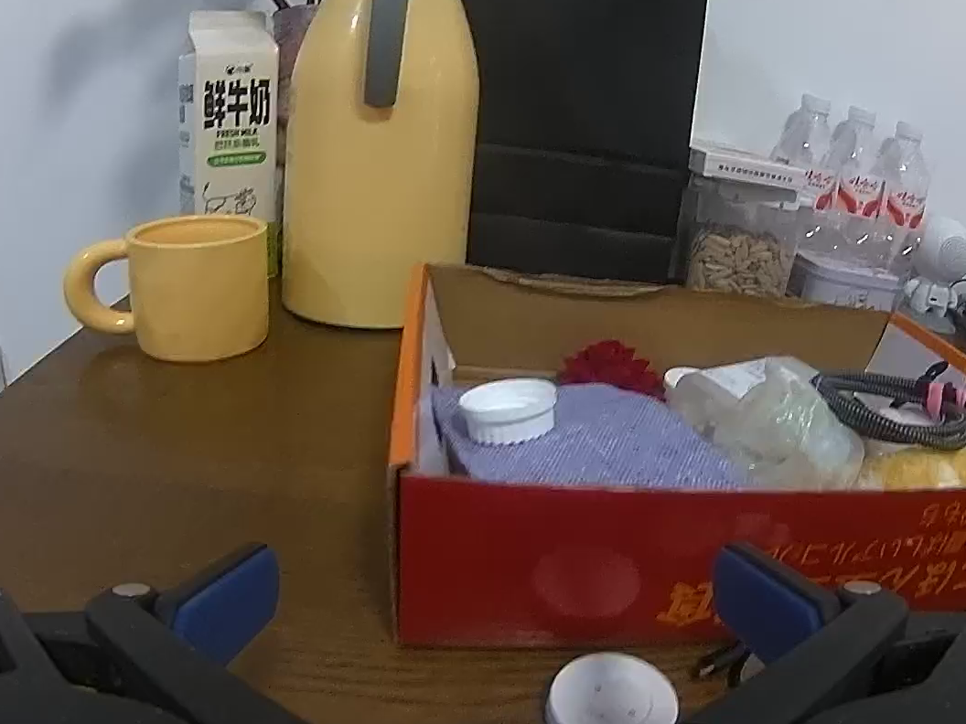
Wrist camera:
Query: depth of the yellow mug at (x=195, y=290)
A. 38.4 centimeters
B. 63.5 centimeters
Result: A.
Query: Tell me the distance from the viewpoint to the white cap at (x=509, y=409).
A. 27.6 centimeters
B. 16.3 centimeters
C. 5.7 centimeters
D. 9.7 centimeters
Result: A.
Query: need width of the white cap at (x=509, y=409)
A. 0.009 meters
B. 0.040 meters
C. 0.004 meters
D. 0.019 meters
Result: B.
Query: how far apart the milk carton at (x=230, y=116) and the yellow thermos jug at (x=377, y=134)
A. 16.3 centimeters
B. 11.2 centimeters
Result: A.
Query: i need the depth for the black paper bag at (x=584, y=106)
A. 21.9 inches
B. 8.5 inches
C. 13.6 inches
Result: A.
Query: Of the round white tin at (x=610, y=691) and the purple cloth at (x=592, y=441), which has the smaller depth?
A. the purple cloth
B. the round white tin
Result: B.
